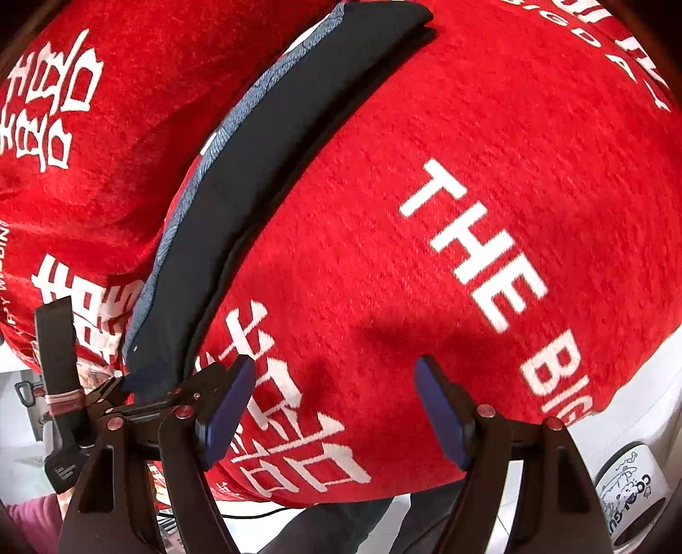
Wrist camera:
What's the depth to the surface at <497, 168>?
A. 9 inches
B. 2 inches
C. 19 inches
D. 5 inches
D
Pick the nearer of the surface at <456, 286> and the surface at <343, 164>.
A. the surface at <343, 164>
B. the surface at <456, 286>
B
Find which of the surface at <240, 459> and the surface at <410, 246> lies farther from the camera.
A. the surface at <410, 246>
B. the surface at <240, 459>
B
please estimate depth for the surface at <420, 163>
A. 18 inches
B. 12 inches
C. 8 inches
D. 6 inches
D
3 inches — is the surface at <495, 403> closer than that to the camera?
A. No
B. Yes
A
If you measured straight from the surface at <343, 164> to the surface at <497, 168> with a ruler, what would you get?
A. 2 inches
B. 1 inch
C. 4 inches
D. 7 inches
C
